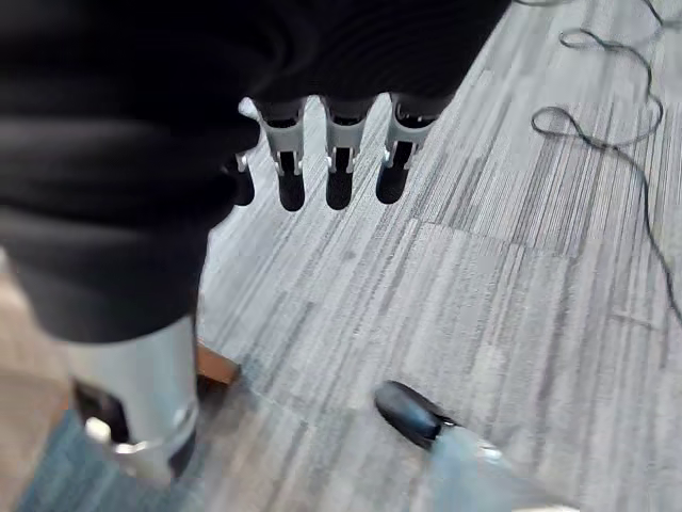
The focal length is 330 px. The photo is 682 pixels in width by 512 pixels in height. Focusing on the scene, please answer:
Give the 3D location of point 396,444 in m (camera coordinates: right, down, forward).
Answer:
(0.104, 0.277, 0.549)

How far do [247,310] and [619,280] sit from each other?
70.7 cm

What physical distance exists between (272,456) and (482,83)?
3.321ft

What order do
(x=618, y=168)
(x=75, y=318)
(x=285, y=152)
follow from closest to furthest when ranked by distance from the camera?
(x=75, y=318) < (x=285, y=152) < (x=618, y=168)

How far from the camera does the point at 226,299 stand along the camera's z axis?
0.726 meters

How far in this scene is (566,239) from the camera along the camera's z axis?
65.5cm

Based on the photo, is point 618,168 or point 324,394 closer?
point 324,394

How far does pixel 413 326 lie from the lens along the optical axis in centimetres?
63.2

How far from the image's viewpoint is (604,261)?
62.1cm

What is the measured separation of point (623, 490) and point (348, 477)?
395 mm

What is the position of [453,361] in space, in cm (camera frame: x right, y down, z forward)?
(21.2, 15.2, 59.2)

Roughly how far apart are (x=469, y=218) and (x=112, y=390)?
2.440 feet

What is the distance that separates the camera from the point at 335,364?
2.050 feet

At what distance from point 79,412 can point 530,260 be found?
0.720 metres

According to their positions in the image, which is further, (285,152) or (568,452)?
(568,452)

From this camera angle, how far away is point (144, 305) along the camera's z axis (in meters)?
0.068

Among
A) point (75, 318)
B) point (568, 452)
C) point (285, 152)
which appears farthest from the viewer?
point (568, 452)

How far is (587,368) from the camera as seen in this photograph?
54.6cm

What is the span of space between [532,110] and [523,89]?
0.081m

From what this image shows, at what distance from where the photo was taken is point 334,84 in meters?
0.074

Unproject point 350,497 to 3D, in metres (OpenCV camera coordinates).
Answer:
(0.026, 0.348, 0.524)

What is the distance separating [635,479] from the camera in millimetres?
472

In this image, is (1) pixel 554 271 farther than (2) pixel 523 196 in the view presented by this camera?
No
